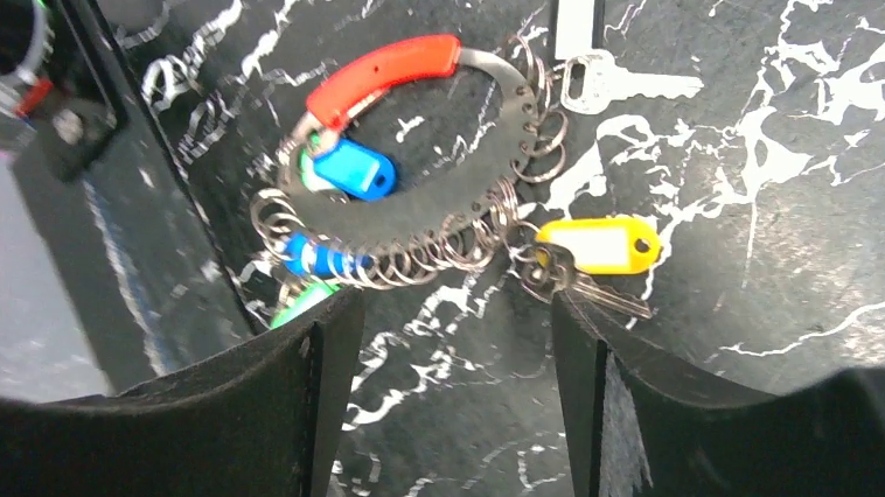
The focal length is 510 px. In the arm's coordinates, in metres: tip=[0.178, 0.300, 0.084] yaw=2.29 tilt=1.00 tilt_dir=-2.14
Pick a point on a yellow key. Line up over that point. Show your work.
Yellow key: pixel (612, 244)
Where the gripper would land: (523, 290)
Error right in the image ~ 0.037 m
Error up in the image ~ 0.018 m
Image right, in the arm's axes = (cos(yaw), sin(yaw)) = (cos(2.29), sin(2.29)) = (-0.659, 0.752)
Image up, in the arm's axes = (-sin(yaw), cos(yaw)) = (-0.752, -0.659)
Move = error right * image right + error up * image up = 0.037 * (-0.659, 0.752) + 0.018 * (-0.752, -0.659) = (-0.038, 0.016) m
Target = tip + move = (0.178, 0.300) + (-0.038, 0.016) = (0.140, 0.316) m
Distance to move = sqrt((-0.038)**2 + 0.016**2) = 0.041 m
Lined up already (within 0.02 m)? 0.041 >= 0.02, so no
